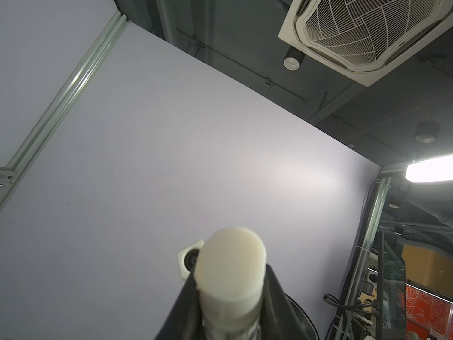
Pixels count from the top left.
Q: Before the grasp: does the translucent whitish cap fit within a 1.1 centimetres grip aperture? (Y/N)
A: N.
